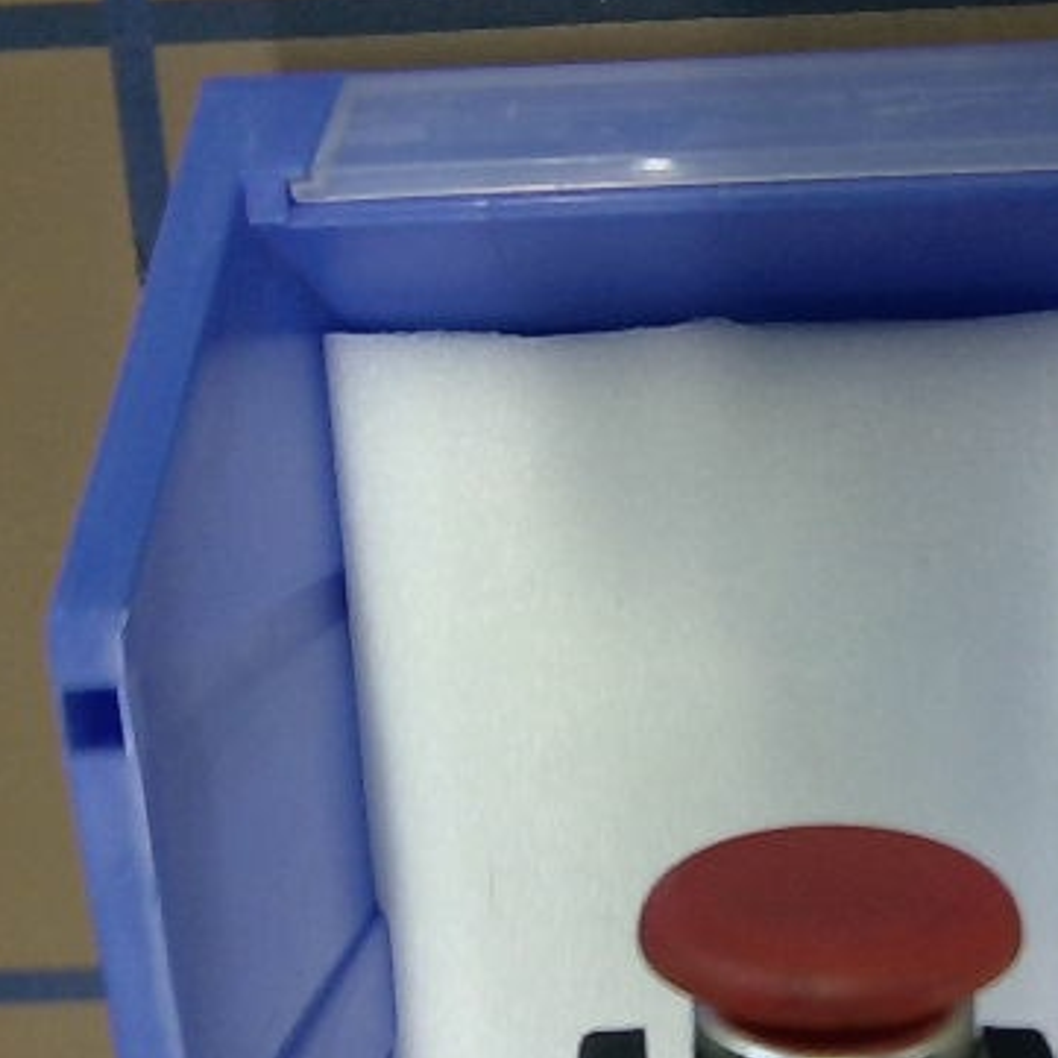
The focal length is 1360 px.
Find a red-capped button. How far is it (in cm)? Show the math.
Location: (807, 930)
Edges: (640, 933), (1021, 933)
Size in the image = 1021 - 640 = 381 px
Physical size ≈ 4.0 cm
Depth = focal length * physical size / size in the image = 1360 * 4.0 / 381 = 14.3 cm
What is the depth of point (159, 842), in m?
0.209
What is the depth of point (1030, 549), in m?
0.303
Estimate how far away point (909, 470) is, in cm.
29.9
